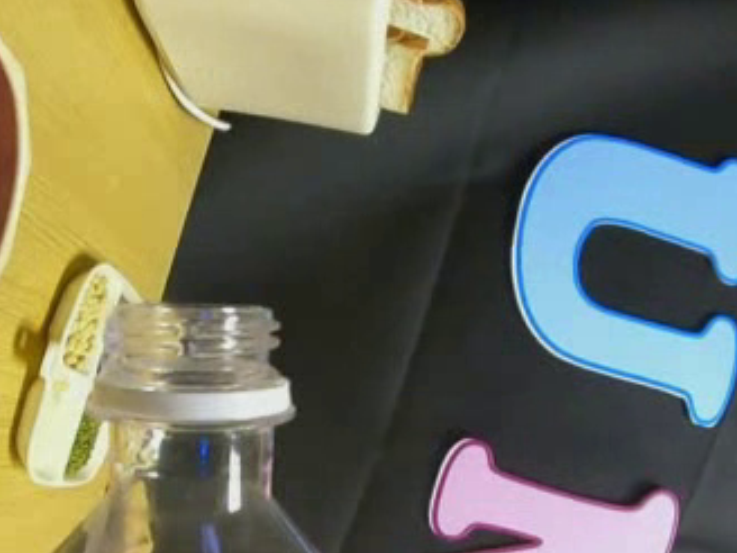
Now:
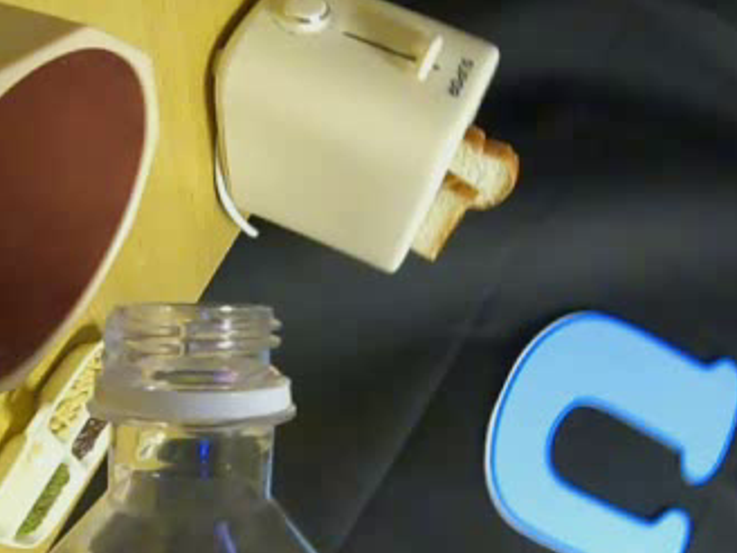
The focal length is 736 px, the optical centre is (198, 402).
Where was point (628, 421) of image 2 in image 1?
[650, 234]
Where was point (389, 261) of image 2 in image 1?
[363, 125]
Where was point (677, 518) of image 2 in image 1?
[724, 324]
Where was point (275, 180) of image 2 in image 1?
[224, 73]
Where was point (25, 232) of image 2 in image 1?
out of view
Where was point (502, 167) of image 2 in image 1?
[446, 12]
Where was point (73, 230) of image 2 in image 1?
out of view
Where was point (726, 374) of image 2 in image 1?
out of view
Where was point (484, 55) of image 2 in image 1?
out of view
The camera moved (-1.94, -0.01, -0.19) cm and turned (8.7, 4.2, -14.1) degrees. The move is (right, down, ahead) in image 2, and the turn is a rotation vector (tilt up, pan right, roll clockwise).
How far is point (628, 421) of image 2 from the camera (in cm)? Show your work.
Same point in image 1: (650, 234)
Lens distortion: too large to triangulate
Estimated depth ≈ 68.9 cm
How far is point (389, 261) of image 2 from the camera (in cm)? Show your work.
Same point in image 1: (363, 125)
Lens distortion: too large to triangulate
Estimated depth ≈ 51.6 cm
